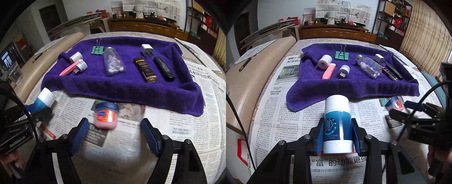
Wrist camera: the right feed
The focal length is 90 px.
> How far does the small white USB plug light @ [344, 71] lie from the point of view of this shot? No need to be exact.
About 0.19 meters.
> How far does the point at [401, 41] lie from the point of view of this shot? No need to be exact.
About 1.70 meters.
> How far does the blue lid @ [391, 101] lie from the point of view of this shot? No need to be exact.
About 0.16 meters.
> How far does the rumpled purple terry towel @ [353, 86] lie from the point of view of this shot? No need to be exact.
About 0.15 meters.
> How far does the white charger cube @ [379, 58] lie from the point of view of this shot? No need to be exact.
About 0.26 meters.
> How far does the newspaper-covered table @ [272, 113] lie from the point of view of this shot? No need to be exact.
About 0.13 meters.
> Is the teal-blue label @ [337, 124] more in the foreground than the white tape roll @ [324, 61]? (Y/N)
Y.
